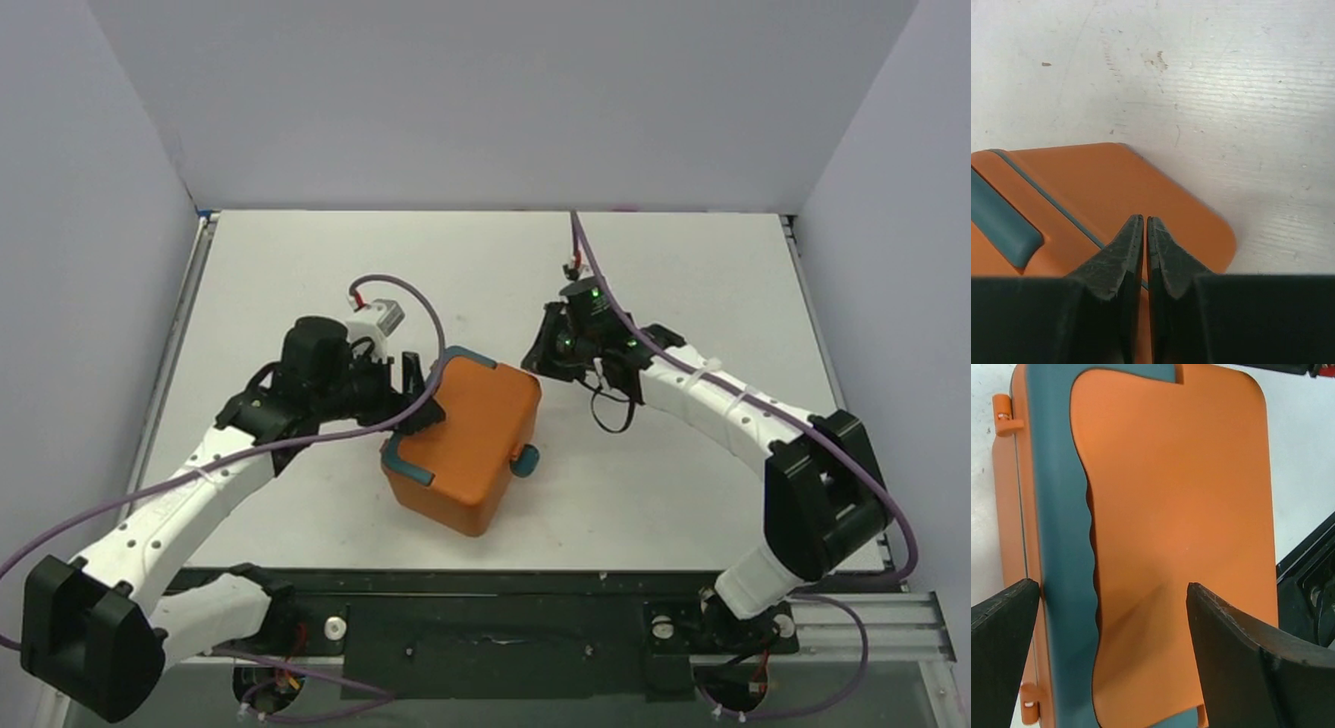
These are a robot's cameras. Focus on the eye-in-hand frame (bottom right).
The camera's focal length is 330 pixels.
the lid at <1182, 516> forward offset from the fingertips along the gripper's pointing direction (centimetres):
4
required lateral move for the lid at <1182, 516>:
right
